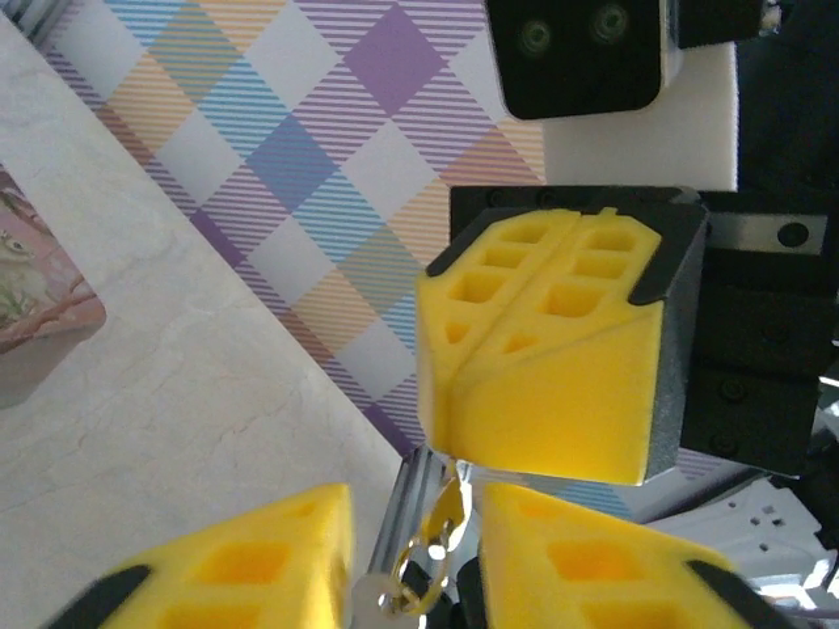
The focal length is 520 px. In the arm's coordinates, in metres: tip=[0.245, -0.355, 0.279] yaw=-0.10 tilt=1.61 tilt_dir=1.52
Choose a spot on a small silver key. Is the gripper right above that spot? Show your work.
Small silver key: at (374, 608)
Going straight down, the gripper lands at: (416, 510)
Gap right in the picture ≈ 0.000 m
Gap up in the picture ≈ -0.014 m
Picture right, in the arm's axes = (cos(yaw), sin(yaw)) = (cos(-0.10), sin(-0.10)) = (0.995, -0.100)
Picture up, in the arm's axes = (-sin(yaw), cos(yaw)) = (0.100, 0.995)
Move = gap right × picture right + gap up × picture up = 0.000 × (0.995, -0.100) + (-0.014) × (0.100, 0.995) = (-0.001, -0.014) m
Target = tip + move = (0.245, -0.355) + (-0.001, -0.014) = (0.244, -0.369) m
Length of the move = √((-0.001)² + (-0.014)²) = 0.014 m
Lined up (within 0.02 m)? 0.014 < 0.02, so yes
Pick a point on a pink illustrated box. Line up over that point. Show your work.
Pink illustrated box: at (50, 311)
Going straight down, the gripper lands at: (416, 510)
Gap right in the picture ≈ -0.108 m
Gap up in the picture ≈ 0.180 m
Picture right, in the arm's axes = (cos(yaw), sin(yaw)) = (cos(-0.10), sin(-0.10)) = (0.995, -0.100)
Picture up, in the arm's axes = (-sin(yaw), cos(yaw)) = (0.100, 0.995)
Move = gap right × picture right + gap up × picture up = -0.108 × (0.995, -0.100) + 0.180 × (0.100, 0.995) = (-0.089, 0.190) m
Target = tip + move = (0.245, -0.355) + (-0.089, 0.190) = (0.156, -0.165) m
Length of the move = √((-0.089)² + 0.190²) = 0.210 m
Lined up before the move (within 0.02 m)? 0.210 ≥ 0.02, so no
